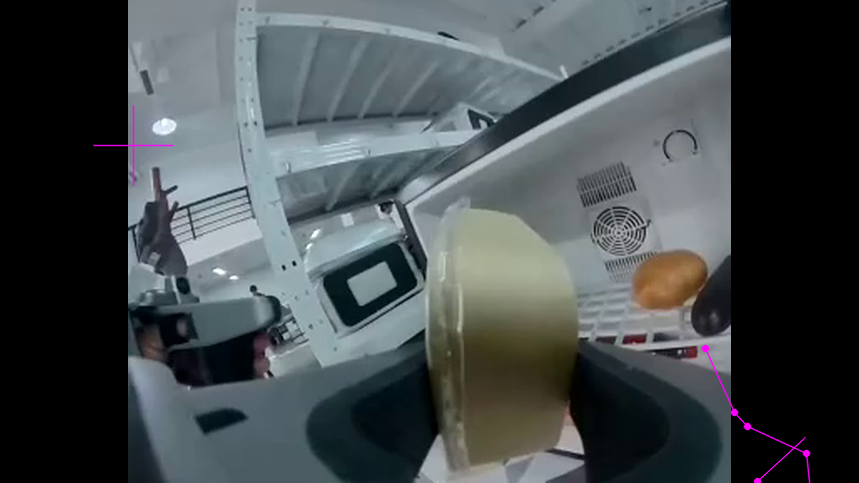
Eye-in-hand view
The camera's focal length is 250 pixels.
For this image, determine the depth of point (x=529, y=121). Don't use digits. Seventeen centimetres
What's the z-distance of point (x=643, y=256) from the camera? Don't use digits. Twenty-eight centimetres
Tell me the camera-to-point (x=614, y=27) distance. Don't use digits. Two hundred one centimetres
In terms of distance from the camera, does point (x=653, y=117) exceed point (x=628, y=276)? No
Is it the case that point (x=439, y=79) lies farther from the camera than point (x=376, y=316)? Yes
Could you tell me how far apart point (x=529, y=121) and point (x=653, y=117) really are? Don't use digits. Twenty-one centimetres
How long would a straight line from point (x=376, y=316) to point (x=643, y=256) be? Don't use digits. Sixty-three centimetres
